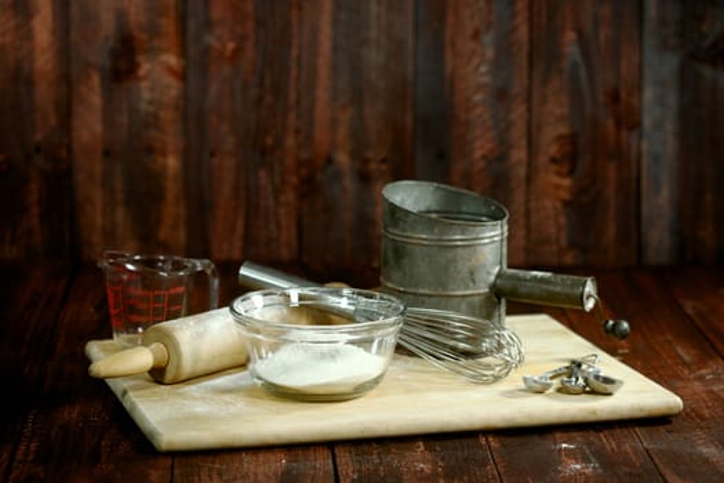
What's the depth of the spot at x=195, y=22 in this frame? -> 250.5cm
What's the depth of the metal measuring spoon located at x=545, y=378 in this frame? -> 177.0cm
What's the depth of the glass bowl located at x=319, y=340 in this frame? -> 170.3cm
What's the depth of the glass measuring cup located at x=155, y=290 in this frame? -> 190.1cm
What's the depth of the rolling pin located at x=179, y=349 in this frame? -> 175.4cm
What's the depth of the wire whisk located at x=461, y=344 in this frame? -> 181.3cm
